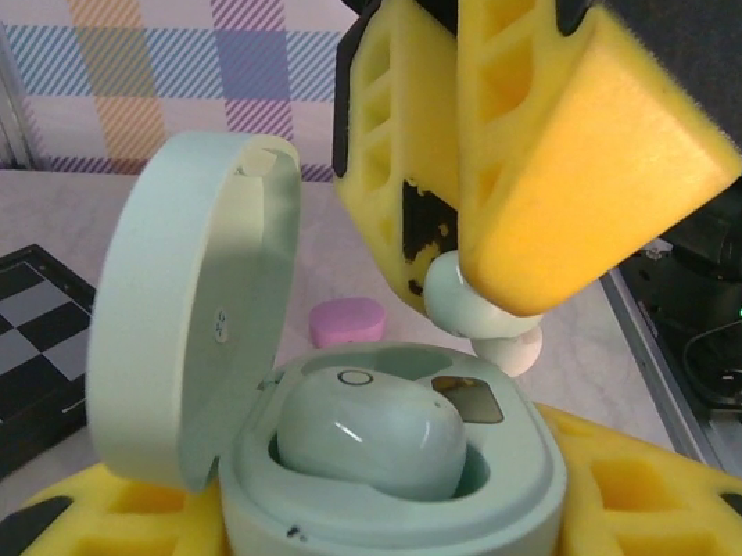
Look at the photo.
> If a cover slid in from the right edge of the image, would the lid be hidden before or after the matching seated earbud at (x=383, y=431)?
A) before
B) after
B)
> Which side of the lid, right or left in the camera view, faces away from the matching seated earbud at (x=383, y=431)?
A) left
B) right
A)
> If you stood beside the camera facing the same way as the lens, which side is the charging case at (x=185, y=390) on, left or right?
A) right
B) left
B)
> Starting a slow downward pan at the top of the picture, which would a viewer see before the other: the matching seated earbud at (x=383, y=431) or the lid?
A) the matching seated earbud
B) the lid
B)
